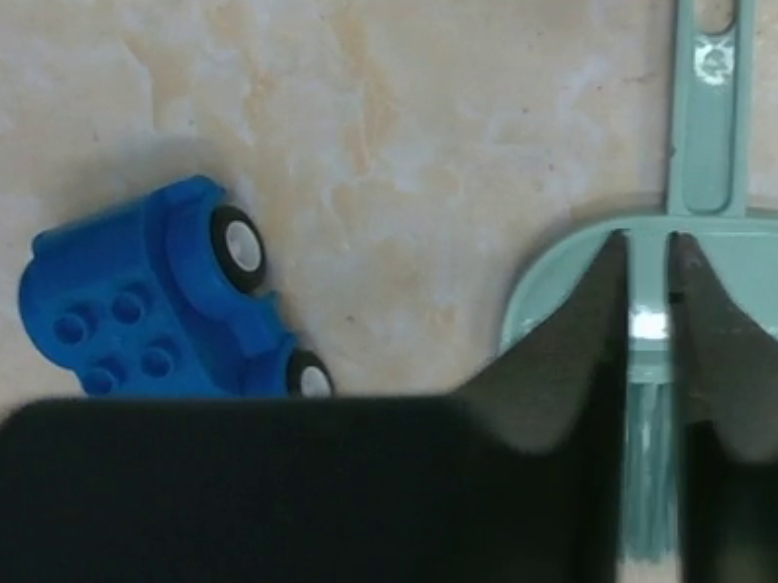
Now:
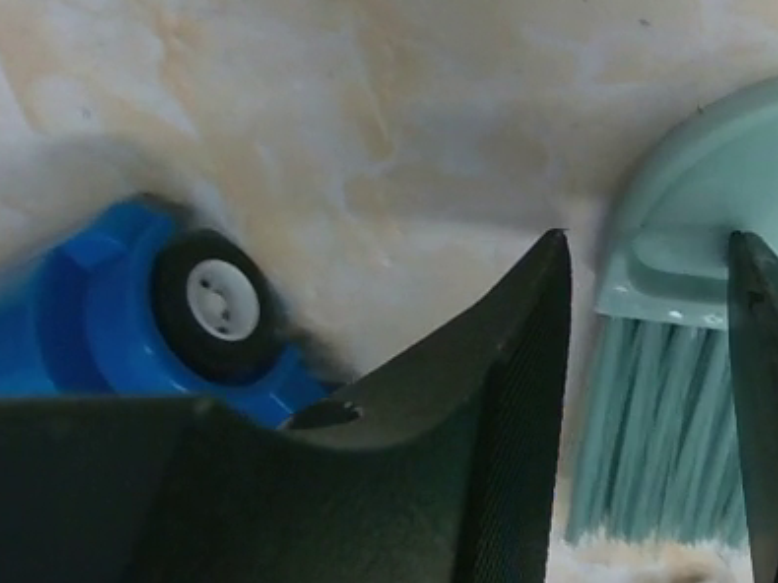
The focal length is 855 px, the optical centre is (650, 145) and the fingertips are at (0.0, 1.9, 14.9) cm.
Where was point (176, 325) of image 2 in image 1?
[218, 245]
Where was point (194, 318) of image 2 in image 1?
[228, 251]
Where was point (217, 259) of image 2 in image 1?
[242, 222]
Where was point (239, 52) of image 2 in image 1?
[294, 97]
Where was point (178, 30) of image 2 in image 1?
[263, 80]
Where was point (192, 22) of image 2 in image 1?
[272, 77]
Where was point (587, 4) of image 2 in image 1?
[495, 95]
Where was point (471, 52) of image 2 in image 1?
[426, 114]
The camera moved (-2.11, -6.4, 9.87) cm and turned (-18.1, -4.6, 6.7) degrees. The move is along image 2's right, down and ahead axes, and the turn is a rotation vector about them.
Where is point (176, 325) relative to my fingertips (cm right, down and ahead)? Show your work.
Same point in image 1: (218, 245)
Lens distortion: small
Without the rotation = (218, 245) rotated by (18.1, 4.6, -6.7) degrees = (298, 19)
Parallax in y = 19 - 325 = -306 px
Pixels from centre = 19 - 145 = -126 px
Depth = (focal length * move down - pixels from centre * move ahead) / parallax = (855 * (-6.4) - (-126) * 9.87) / (-306) = (-5472 - (-1243.62)) / (-306) = -4228.38 / (-306) = 13.8 cm
Right of the camera = (x - centre x) * depth / focal length = (176 - 650) * 13.8 / 855 = -7.7 cm
Down from the camera = (y - centre y) * depth / focal length = (325 - 145) * 13.8 / 855 = 2.9 cm
Offset = (right, down, depth) - fingertips = (-7.7, 2.9, 13.8) - (0.0, 1.9, 14.9) = (-7.7, 1.0, -1.1) cm
Between the fingers? no
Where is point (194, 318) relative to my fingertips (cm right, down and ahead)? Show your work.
Same point in image 1: (228, 251)
Lens distortion: small
Without the rotation = (228, 251) rotated by (18.1, 4.6, -6.7) degrees = (309, 23)
Parallax in y = 23 - 318 = -295 px
Pixels from centre = 23 - 145 = -122 px
Depth = (focal length * move down - pixels from centre * move ahead) / parallax = (855 * (-6.4) - (-122) * 9.87) / (-295) = (-5472 - (-1204.14)) / (-295) = -4267.86 / (-295) = 14.5 cm
Right of the camera = (x - centre x) * depth / focal length = (194 - 650) * 14.5 / 855 = -7.7 cm
Down from the camera = (y - centre y) * depth / focal length = (318 - 145) * 14.5 / 855 = 2.9 cm
Offset = (right, down, depth) - fingertips = (-7.7, 2.9, 14.5) - (0.0, 1.9, 14.9) = (-7.7, 1.0, -0.4) cm
Between the fingers? no
